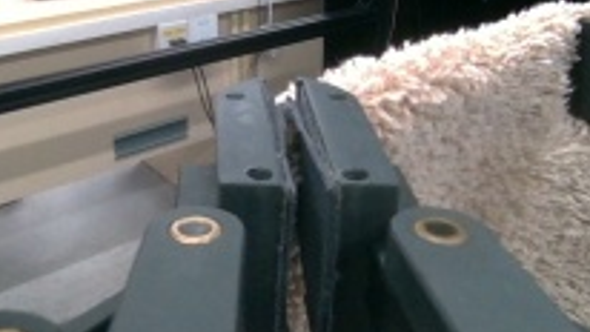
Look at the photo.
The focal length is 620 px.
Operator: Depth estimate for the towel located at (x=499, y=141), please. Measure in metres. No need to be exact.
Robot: ~0.16 metres
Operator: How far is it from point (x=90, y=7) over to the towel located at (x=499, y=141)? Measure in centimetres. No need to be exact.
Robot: ~129 centimetres
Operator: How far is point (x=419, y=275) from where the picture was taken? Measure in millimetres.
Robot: ~65 millimetres
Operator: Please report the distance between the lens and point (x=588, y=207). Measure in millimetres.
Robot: ~167 millimetres
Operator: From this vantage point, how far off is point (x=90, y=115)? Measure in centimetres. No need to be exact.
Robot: ~141 centimetres
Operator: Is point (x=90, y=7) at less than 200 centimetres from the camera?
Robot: yes
